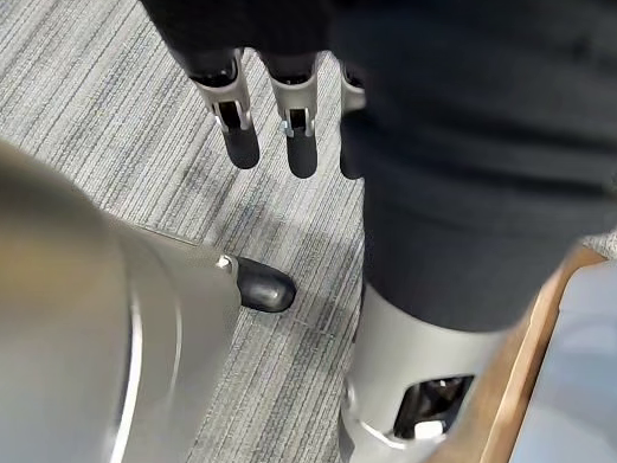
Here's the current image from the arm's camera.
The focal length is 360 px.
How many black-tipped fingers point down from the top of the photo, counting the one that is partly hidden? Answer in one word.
Three
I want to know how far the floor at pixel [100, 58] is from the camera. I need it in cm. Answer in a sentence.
The camera depth at the floor at pixel [100, 58] is 63.5 cm.
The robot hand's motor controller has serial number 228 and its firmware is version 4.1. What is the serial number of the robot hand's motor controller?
The motor controller's serial number is 228.
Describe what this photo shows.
The photo is a close-up of a robot's hand with silver and black parts, seen above a grey streaked floor. Black-tipped fingers reach in from the top, and large metallic parts fill the left and the centre. At the lower right there is a brown edge beside a pale bluish-grey surface.
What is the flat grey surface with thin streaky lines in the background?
The floor
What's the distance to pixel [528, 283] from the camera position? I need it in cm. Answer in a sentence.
From where the picture was taken, pixel [528, 283] is about 6.5 cm away.
